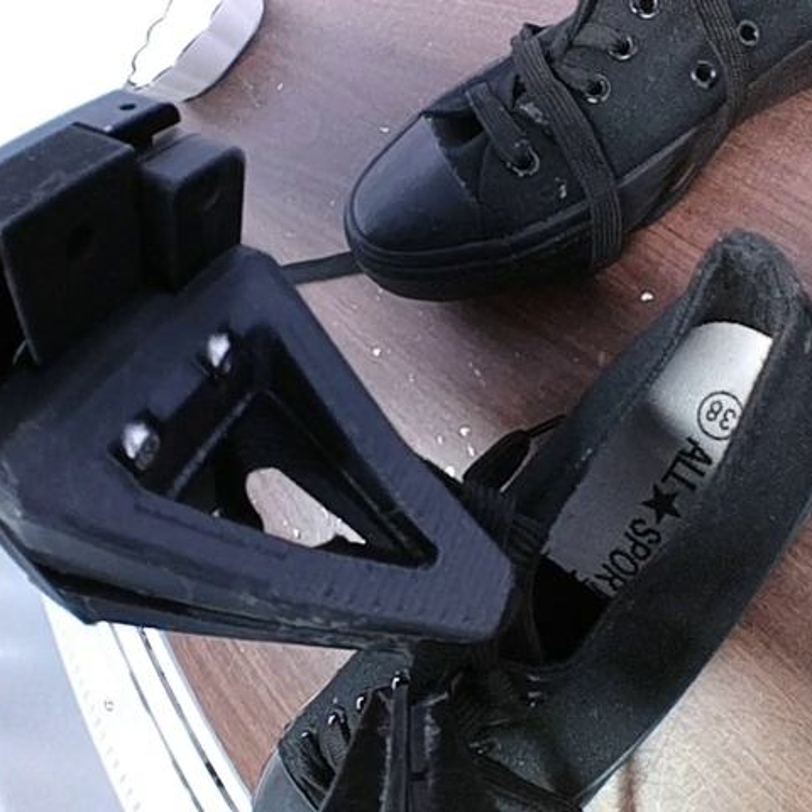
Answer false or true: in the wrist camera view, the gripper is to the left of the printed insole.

true

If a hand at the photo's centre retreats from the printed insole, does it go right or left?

left

